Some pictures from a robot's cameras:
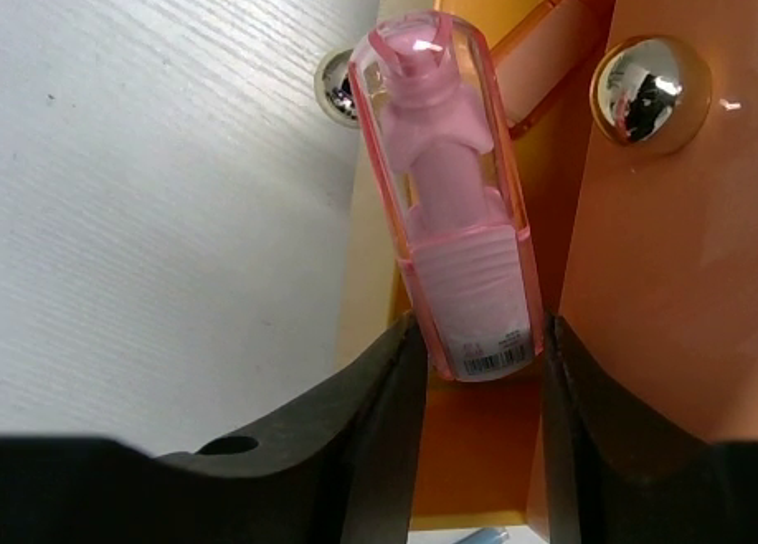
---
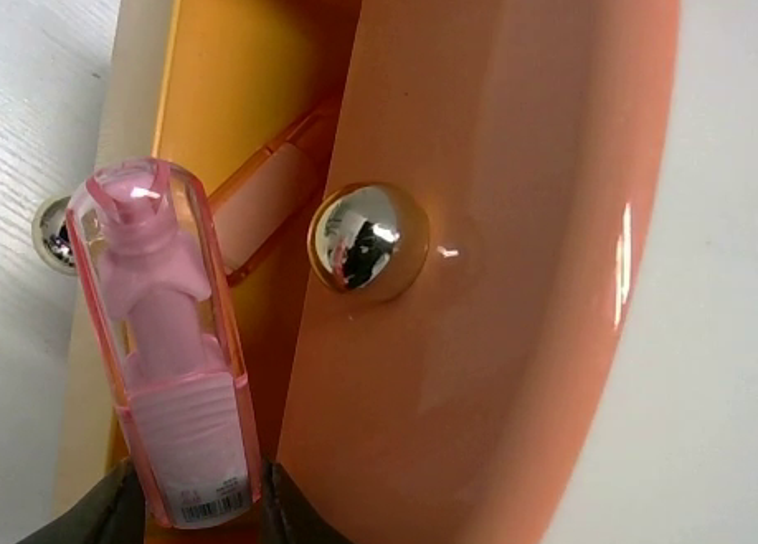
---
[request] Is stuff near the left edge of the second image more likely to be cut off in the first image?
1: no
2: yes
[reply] 1
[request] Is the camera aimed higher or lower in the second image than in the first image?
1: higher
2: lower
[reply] 1
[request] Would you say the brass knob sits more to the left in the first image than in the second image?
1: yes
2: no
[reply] 2
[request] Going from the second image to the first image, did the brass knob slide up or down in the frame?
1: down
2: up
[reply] 2
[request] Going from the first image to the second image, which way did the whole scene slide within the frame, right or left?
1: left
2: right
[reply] 1
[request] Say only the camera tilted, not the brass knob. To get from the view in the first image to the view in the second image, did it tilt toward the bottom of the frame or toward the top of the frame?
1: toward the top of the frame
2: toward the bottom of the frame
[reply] 1
